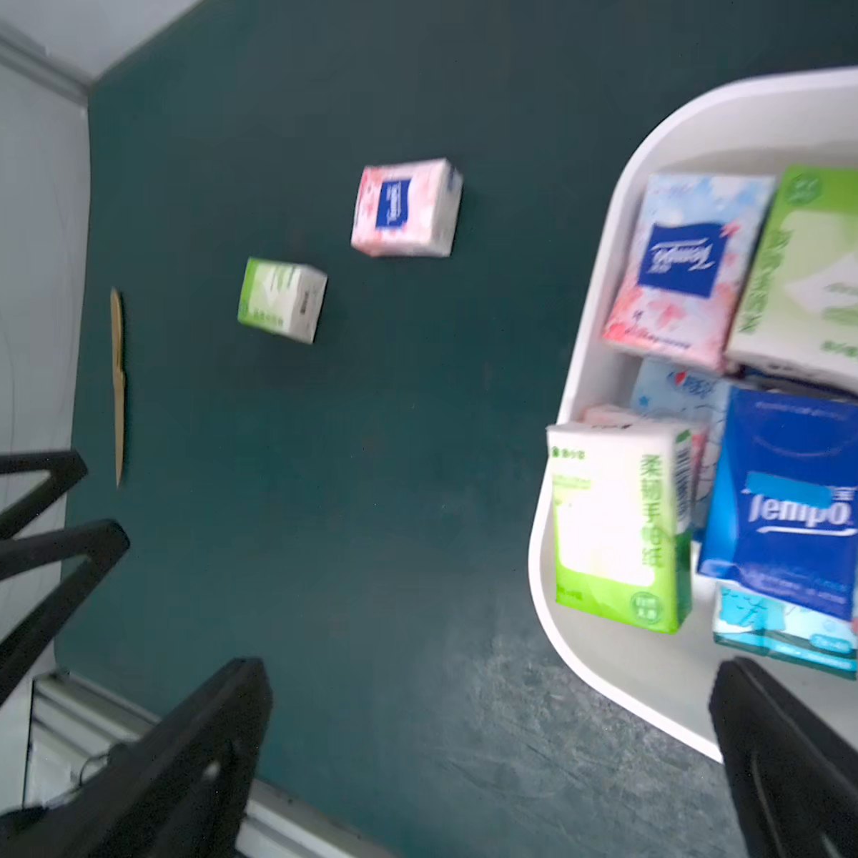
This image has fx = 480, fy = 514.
Planning a pinch grasp on the green packet at 619,469: how wide is it? Use inches.
approximately 2.0 in
